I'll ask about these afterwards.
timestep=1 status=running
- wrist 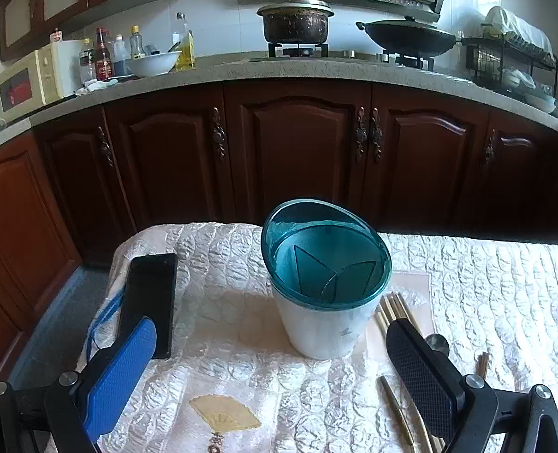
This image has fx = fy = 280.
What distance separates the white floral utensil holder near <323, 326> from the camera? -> About 23.8 cm
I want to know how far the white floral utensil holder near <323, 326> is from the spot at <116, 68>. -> About 124.0 cm
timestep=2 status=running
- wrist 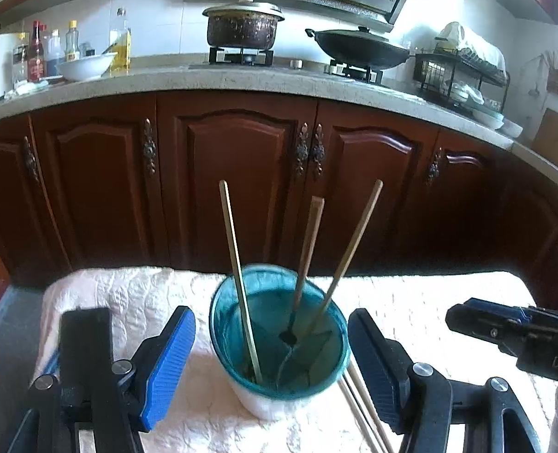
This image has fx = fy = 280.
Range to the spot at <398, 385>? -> About 6.9 cm
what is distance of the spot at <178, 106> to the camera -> About 62.5 cm
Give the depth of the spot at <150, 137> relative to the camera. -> About 65.5 cm
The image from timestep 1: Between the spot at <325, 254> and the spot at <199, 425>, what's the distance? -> About 22.6 cm
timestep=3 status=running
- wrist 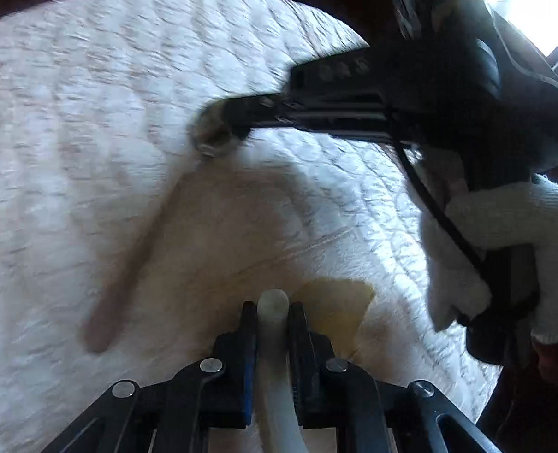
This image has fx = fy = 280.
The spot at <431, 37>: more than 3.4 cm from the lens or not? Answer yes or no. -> Yes
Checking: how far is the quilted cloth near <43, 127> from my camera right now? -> About 12.6 cm
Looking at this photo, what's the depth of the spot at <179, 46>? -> About 18.5 cm
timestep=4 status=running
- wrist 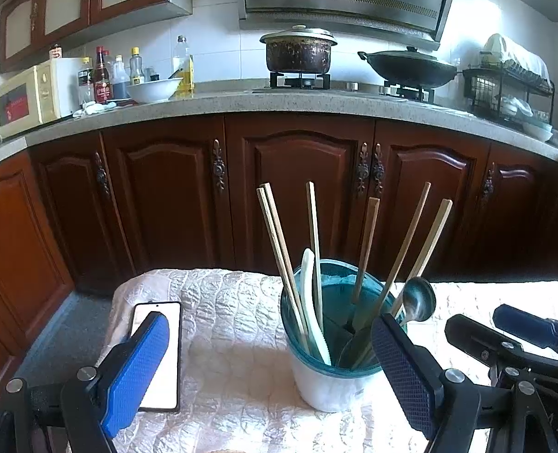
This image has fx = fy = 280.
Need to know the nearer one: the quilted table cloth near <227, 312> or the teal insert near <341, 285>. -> The teal insert
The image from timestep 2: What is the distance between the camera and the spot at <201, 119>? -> About 65.8 cm
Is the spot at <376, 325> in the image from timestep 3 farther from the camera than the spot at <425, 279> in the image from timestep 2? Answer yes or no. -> No
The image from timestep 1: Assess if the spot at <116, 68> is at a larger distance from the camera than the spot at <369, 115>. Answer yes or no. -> Yes
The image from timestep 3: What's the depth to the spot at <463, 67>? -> About 7.5 cm
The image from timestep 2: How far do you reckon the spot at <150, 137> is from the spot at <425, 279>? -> About 69.1 cm
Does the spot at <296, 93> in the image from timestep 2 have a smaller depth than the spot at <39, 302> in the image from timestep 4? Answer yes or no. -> Yes
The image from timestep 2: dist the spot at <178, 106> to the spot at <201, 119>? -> About 6.7 cm
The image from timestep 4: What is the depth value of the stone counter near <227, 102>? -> About 67.6 cm
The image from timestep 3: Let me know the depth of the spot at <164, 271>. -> About 12.9 cm
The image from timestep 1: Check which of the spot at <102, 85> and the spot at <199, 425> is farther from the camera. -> The spot at <102, 85>
